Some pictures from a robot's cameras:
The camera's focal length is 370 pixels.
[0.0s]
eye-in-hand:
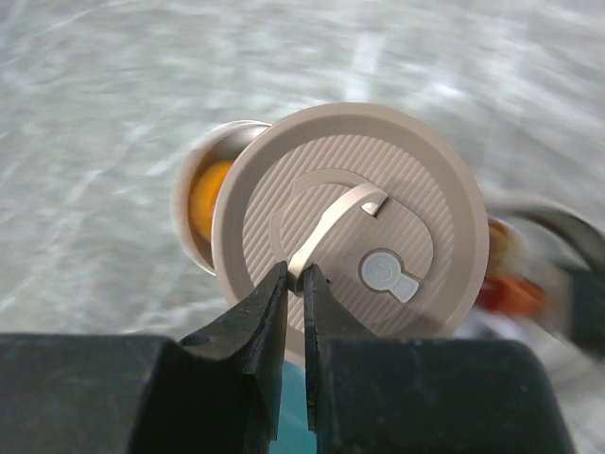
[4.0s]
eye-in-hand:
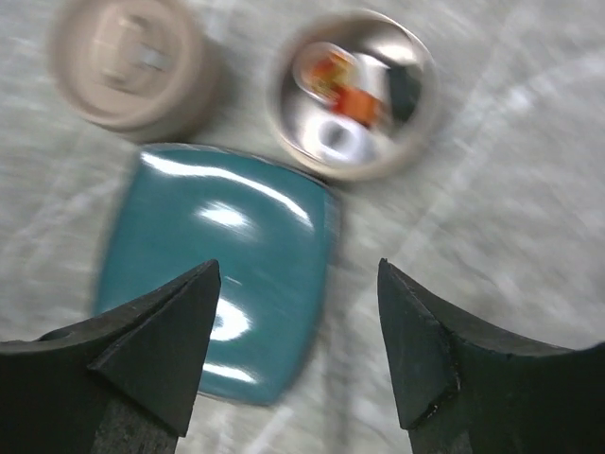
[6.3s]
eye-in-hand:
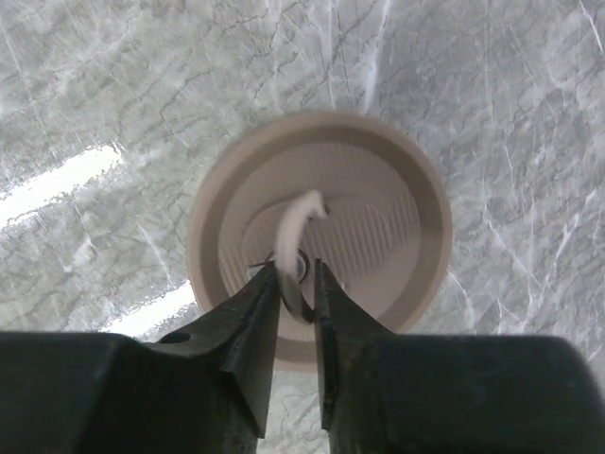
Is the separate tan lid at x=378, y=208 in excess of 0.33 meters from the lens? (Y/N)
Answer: N
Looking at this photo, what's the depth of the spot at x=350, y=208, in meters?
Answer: 0.172 meters
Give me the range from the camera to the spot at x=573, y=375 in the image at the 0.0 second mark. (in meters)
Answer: 0.234 meters
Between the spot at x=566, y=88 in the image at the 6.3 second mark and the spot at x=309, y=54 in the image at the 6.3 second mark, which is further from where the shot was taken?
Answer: The spot at x=566, y=88 in the image at the 6.3 second mark
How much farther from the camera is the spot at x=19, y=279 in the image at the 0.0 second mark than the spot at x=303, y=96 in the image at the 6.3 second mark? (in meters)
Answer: 0.234 meters
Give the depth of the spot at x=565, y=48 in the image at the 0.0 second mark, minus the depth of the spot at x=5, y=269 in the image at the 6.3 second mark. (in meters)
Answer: 0.098 meters
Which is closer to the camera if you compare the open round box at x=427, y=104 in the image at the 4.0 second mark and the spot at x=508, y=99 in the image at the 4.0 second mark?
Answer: The open round box at x=427, y=104 in the image at the 4.0 second mark
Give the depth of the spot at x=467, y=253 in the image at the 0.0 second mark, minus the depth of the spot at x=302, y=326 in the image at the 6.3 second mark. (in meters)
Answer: -0.028 meters
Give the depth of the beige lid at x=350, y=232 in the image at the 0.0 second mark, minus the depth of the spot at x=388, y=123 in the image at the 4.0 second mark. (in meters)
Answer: -0.112 meters
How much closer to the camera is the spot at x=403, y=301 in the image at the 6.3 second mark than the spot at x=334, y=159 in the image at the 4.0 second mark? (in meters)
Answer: 0.074 meters
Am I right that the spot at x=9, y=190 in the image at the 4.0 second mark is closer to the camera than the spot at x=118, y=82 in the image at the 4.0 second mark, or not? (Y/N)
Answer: N
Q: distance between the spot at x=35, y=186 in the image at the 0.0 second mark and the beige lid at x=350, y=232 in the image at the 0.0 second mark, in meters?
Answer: 0.392 meters
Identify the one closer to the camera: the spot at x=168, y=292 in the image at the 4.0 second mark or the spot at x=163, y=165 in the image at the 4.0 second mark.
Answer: The spot at x=168, y=292 in the image at the 4.0 second mark
